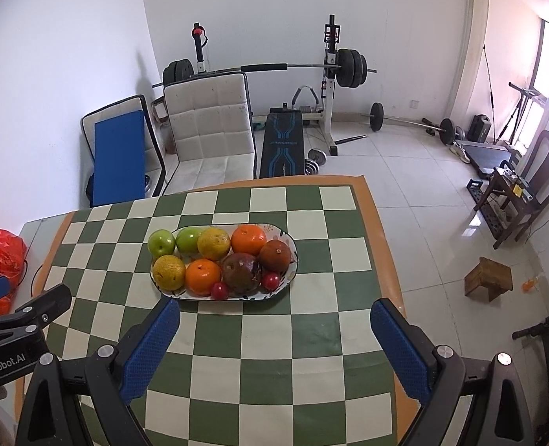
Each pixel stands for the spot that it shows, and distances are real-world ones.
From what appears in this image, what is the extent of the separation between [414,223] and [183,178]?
136.9cm

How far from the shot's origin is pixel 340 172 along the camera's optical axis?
66.50 inches

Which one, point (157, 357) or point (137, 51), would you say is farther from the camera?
point (137, 51)

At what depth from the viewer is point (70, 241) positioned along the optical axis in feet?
1.605

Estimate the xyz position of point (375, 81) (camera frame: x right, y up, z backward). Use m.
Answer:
(0.937, 1.335, -1.852)

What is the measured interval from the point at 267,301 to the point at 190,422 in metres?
0.244

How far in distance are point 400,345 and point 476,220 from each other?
1969 mm

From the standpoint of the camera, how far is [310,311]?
374mm

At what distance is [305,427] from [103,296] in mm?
448

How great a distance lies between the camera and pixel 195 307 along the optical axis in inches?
15.19

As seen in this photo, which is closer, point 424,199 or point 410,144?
point 424,199

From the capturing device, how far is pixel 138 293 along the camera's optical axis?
0.401 metres

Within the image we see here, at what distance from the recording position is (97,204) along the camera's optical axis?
926 millimetres

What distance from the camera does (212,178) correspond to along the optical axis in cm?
106.0

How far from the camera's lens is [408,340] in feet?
0.244

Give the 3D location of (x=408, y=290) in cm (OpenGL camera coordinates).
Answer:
(70.4, -34.8, -109.8)

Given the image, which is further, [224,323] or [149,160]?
[149,160]
